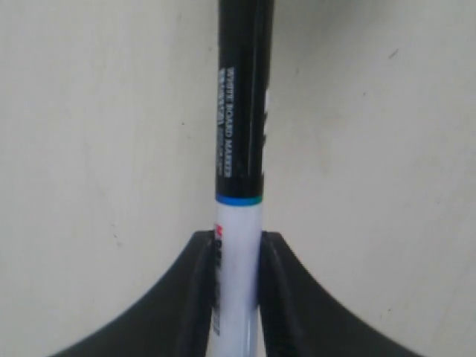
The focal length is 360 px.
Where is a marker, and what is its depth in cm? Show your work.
Pixel: (245, 25)
Endpoints: (215, 177), (262, 178)
Apparent size = sqrt((262 - 215)^2 + (178 - 177)^2) = 47 px
Real size ≈ 1.3 cm
Depth = focal length * real size / apparent size = 360 * 1.3 / 47 = 10.0 cm
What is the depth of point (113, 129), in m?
0.171
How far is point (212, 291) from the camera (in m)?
0.105
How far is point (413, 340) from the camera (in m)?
0.169
